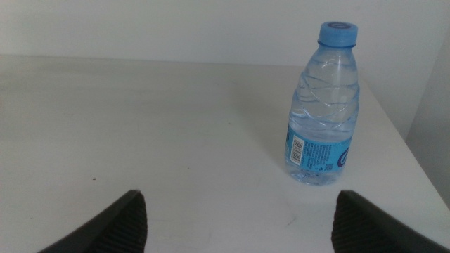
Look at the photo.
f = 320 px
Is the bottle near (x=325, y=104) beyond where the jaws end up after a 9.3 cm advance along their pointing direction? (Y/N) Y
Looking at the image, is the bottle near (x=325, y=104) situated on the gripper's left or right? right
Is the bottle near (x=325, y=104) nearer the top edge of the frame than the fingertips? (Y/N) Y
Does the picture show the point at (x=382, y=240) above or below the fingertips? below
